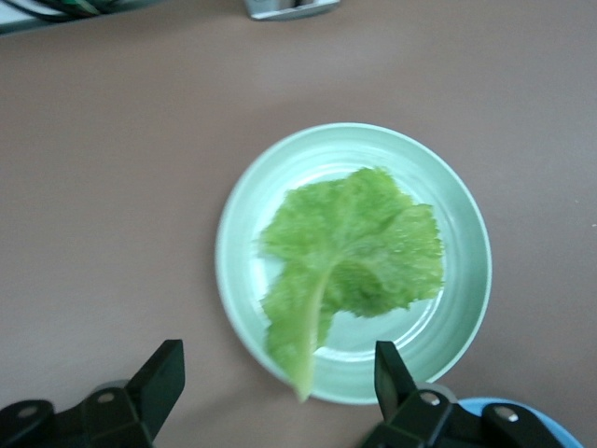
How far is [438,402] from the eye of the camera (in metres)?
0.104

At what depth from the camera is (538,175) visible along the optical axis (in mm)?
320

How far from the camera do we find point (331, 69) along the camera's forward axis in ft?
1.029

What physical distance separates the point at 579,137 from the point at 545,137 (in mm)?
36

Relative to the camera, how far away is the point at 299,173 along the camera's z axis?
279 millimetres

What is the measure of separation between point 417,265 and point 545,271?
130 mm

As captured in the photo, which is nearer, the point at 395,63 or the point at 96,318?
the point at 96,318

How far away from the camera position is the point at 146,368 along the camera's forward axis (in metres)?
0.126

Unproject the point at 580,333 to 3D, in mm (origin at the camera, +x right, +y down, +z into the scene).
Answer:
(228, 86, 293)

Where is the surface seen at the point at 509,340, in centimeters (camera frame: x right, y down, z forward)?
(16.5, 8.9, 28.3)

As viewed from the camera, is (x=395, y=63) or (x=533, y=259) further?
(x=395, y=63)

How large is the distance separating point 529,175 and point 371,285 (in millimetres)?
186

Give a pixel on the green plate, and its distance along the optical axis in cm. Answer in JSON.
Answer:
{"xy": [234, 243], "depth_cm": 25.2}

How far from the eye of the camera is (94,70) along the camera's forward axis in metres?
0.284

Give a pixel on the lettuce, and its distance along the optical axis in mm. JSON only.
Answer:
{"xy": [354, 246], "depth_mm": 258}

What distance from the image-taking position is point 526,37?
35.2 cm

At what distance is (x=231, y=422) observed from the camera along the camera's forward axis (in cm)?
24.5

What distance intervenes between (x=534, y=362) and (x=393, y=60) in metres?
0.280

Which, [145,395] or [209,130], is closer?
[145,395]
